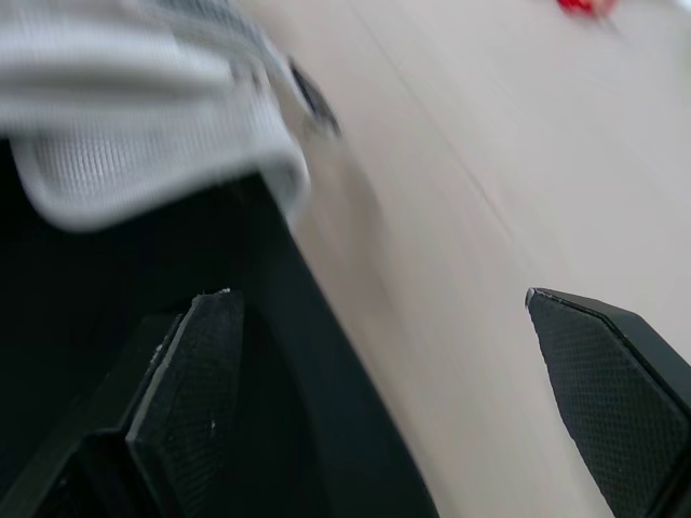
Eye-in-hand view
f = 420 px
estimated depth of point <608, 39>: 33.9 cm
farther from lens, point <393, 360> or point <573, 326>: Point <393, 360>
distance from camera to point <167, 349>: 6.7 cm
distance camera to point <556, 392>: 8.9 cm
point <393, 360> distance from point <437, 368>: 1.6 cm
